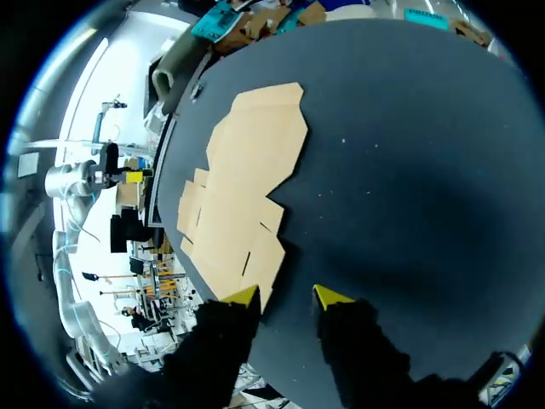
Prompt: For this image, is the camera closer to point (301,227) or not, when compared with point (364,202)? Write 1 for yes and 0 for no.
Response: 0

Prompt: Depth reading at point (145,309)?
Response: Approx. 82 in

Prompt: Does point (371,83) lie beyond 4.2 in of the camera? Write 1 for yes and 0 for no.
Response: 1

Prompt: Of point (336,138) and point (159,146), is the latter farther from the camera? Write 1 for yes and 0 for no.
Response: 1

